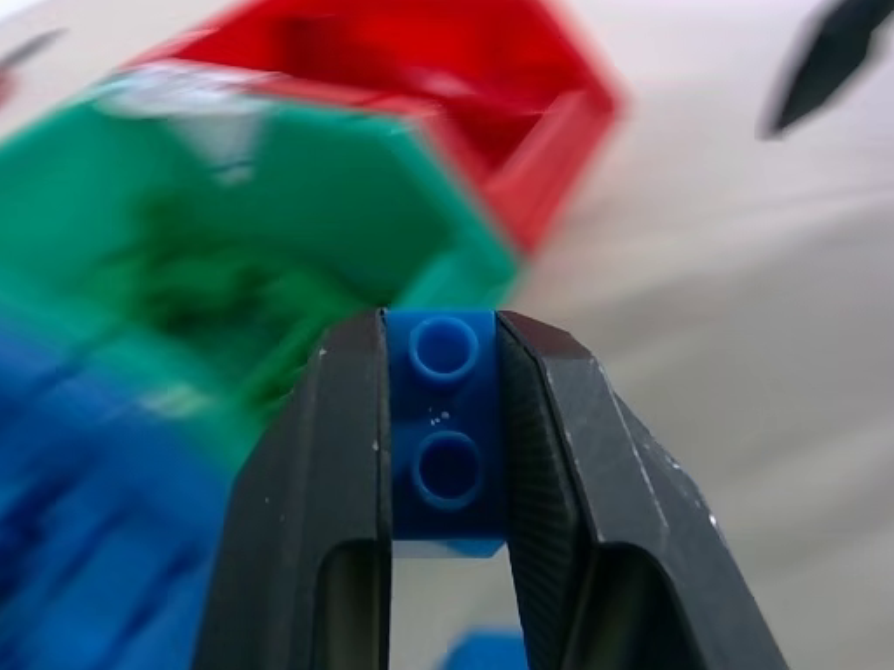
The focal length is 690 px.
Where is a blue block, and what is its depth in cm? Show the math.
Location: (447, 442)
Endpoints: (442, 312), (450, 539)
Size in the image = √((450 - 442)² + (539 - 312)²) = 227 px
Physical size ≈ 2.8 cm
Distance from the camera = focal length × physical size / size in the image = 690 × 2.8 / 227 = 8.5 cm
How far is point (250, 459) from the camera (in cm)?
6.7
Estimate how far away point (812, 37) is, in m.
0.226
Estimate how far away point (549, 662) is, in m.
0.066
